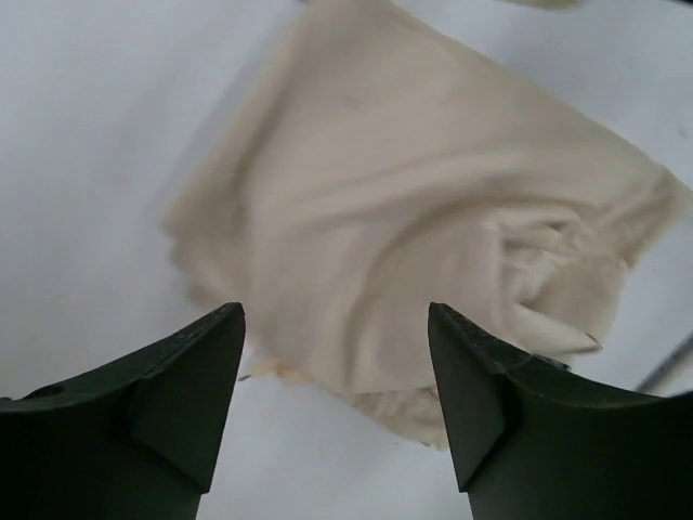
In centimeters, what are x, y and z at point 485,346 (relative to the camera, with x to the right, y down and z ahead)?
(3.2, 1.9, 10.1)

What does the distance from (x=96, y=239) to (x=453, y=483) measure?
1.147 feet

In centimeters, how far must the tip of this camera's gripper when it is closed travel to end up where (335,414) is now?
22.3

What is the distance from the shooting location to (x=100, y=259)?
32.4cm

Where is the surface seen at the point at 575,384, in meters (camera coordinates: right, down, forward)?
(0.041, 0.021, 0.076)

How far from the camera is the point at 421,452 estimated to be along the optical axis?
35.1cm

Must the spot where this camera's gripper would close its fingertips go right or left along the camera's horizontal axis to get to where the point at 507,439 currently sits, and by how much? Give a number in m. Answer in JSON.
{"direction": "right", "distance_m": 0.035}

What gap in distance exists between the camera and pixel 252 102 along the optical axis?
0.29 meters

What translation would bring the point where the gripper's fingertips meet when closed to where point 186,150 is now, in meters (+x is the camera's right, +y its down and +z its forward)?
(-0.111, -0.099, 0.153)

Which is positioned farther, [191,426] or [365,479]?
[365,479]

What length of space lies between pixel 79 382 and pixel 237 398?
28.2cm

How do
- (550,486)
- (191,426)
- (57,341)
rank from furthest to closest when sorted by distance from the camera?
(57,341), (191,426), (550,486)

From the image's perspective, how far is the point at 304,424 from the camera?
13.75 inches

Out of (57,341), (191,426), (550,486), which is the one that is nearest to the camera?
(550,486)

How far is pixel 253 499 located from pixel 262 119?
316 mm

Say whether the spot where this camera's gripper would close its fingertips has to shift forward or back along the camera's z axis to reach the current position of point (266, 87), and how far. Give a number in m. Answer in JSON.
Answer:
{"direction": "forward", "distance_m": 0.136}

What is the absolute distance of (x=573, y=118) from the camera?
0.28 m

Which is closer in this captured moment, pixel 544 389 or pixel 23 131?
pixel 544 389

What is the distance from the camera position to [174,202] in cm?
31.1

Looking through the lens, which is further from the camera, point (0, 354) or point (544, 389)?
point (0, 354)

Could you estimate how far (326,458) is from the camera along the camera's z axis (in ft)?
1.17

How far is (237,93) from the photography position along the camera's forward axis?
0.29 meters

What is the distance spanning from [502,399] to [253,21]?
0.961ft

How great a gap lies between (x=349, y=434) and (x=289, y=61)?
0.29 metres

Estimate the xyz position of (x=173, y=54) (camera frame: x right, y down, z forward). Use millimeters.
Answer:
(-121, -145, 288)

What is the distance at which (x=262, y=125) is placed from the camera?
0.957 feet

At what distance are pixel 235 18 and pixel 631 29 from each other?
26.1cm
